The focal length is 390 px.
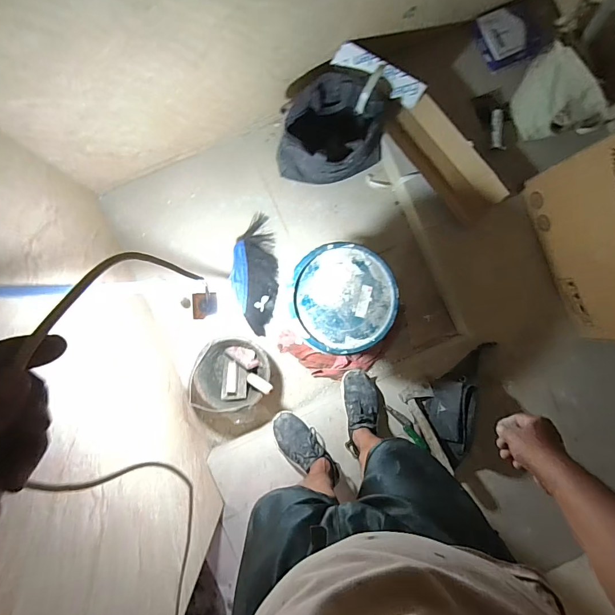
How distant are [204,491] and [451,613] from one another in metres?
1.000

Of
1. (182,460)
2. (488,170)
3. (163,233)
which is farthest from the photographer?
(163,233)

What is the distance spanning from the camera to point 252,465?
1264 mm

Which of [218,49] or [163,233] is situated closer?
[218,49]

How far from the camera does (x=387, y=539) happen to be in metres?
0.372

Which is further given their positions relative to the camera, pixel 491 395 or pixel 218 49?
pixel 491 395

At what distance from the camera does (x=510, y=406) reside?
133.2 centimetres

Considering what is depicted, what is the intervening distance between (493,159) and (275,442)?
1.228 meters

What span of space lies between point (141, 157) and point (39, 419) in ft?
4.160

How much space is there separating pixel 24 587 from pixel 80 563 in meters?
0.108

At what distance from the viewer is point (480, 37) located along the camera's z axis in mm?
1344

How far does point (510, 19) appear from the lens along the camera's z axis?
132.5cm

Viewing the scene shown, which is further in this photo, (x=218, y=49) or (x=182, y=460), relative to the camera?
(x=182, y=460)

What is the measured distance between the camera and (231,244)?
4.649 ft

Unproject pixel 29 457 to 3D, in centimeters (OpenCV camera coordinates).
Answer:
(-16.2, 8.8, 22.8)

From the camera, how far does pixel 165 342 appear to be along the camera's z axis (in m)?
1.343

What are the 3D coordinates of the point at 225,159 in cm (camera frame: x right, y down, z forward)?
(-29.4, -53.4, 141.9)

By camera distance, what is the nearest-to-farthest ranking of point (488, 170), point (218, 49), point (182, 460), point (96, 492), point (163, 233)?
point (96, 492), point (218, 49), point (182, 460), point (488, 170), point (163, 233)

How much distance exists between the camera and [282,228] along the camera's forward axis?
1.417 m

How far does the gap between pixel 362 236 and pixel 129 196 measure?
0.843 m

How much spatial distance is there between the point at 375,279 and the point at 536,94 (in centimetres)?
86.0

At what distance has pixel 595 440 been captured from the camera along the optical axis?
1369 mm

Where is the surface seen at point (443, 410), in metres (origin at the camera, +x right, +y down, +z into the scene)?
(0.440, 0.333, 1.262)
